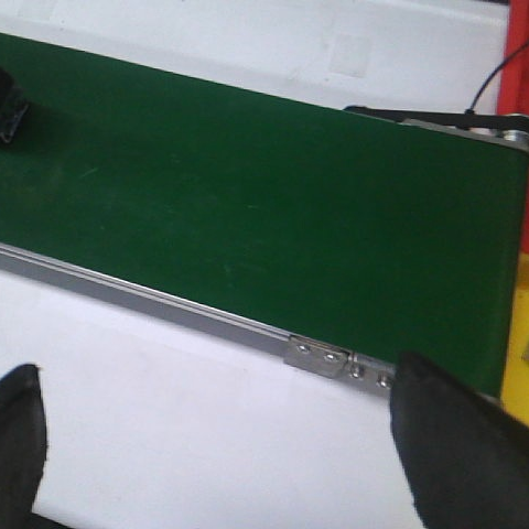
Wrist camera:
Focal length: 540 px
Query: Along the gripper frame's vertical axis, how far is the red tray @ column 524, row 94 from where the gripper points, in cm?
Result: 3.7 centimetres up.
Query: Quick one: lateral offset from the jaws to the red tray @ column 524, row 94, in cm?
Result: 23.4 centimetres right.
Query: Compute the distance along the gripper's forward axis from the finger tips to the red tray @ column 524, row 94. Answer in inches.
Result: 13.5 inches.
